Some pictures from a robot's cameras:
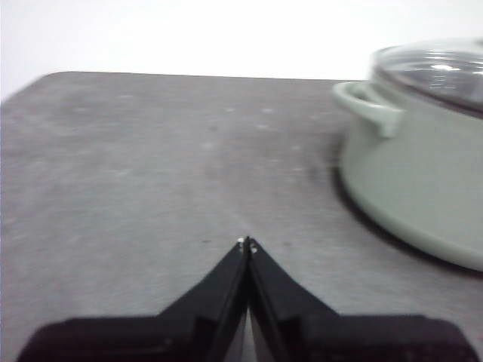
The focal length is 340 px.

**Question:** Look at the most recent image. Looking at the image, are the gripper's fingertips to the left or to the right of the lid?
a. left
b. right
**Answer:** a

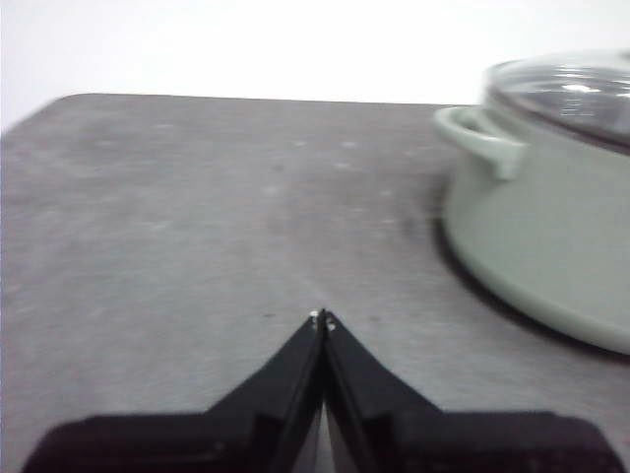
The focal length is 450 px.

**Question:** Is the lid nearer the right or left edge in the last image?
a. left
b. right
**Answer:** b

